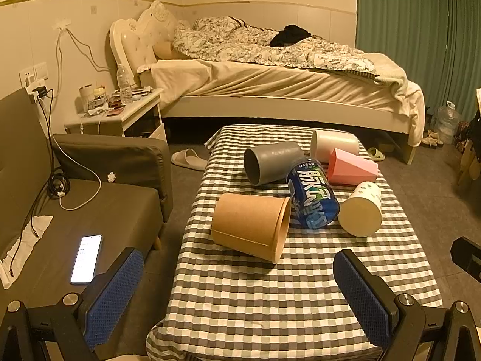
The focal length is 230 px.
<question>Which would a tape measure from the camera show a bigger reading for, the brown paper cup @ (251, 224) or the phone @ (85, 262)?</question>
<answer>the phone</answer>
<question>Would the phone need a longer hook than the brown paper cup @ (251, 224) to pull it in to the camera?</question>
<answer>yes</answer>
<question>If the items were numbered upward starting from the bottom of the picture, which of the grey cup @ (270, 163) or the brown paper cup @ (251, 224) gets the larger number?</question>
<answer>the grey cup</answer>
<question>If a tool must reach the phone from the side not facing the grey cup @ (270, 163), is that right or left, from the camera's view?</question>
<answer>left</answer>
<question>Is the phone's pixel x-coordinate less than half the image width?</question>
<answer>yes</answer>
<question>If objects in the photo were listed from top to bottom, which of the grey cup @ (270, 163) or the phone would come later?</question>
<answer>the phone</answer>
